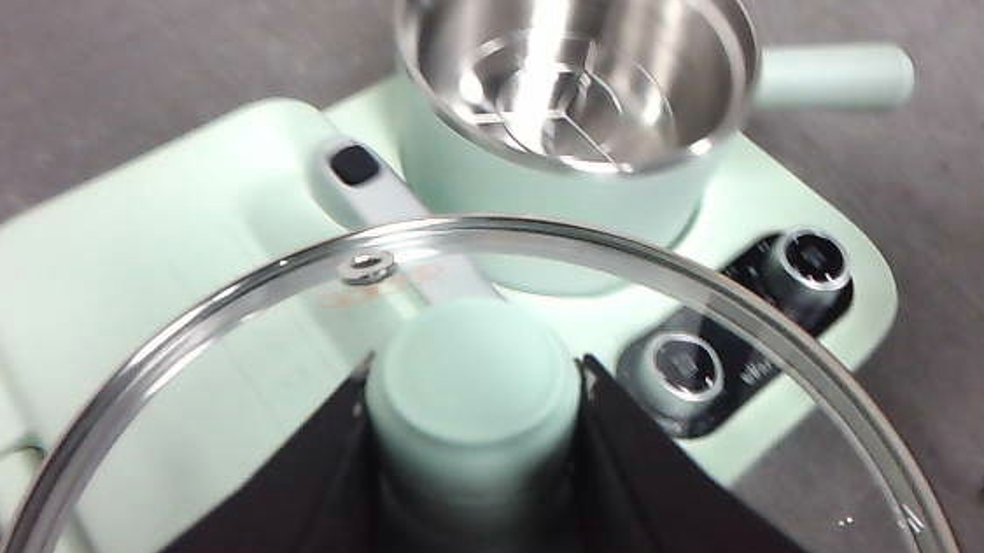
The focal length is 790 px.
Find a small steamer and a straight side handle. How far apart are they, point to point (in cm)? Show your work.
Small steamer: at (578, 67), depth ~ 40.6 cm
Straight side handle: at (829, 77), depth ~ 37.0 cm
Gap in the image plane ~ 11.2 cm
Depth gap = 40.6 - 37.0 = 3.6 cm
Distance = sqrt(gap in the image plane**2 + depth gap**2) = sqrt(11.2**2 + 3.6**2) = 11.8 cm
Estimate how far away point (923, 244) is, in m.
0.464
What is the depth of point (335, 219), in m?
0.337
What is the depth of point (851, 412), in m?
0.158
